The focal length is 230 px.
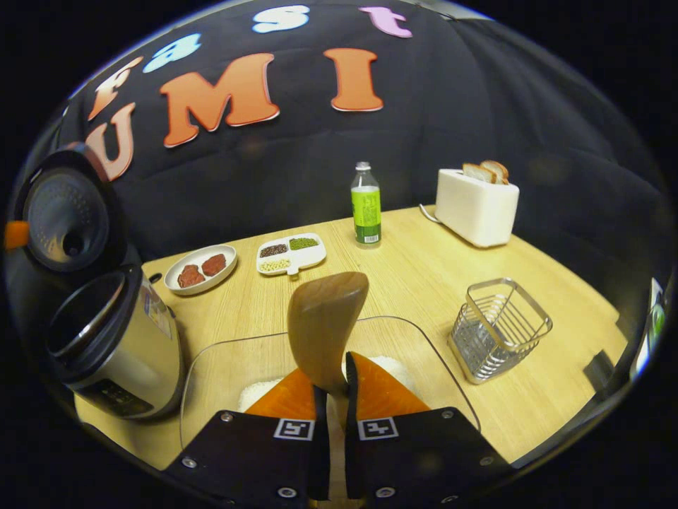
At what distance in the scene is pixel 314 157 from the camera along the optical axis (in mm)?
602

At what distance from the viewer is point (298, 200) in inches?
26.29

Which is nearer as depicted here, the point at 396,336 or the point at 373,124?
the point at 396,336

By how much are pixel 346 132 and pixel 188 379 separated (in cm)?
73.8

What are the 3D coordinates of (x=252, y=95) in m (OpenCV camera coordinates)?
(-0.236, -0.506, 0.447)

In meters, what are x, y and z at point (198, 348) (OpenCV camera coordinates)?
(-0.224, 0.169, 0.284)

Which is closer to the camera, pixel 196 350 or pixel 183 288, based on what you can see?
pixel 196 350

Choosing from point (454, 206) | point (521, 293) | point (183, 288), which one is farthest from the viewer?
point (454, 206)

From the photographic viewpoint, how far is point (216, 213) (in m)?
0.640

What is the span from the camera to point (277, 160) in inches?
23.15

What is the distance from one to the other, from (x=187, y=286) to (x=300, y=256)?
0.278 m

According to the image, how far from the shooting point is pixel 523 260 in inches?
14.77

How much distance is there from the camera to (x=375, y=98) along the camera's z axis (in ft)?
1.711

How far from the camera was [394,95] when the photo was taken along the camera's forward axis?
52.0 centimetres

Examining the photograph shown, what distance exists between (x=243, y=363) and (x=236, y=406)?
0.076m

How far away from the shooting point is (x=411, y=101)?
537mm

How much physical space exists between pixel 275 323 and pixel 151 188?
0.662m

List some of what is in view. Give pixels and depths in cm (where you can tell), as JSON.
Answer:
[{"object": "worktop", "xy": [417, 268], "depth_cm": 41.1}, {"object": "divided dish", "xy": [291, 254], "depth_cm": 50.1}, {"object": "toaster", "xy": [475, 205], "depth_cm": 40.7}, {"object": "rice cooker", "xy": [106, 339]}, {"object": "clear container", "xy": [219, 368]}, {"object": "wire chopstick holder", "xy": [498, 329]}]
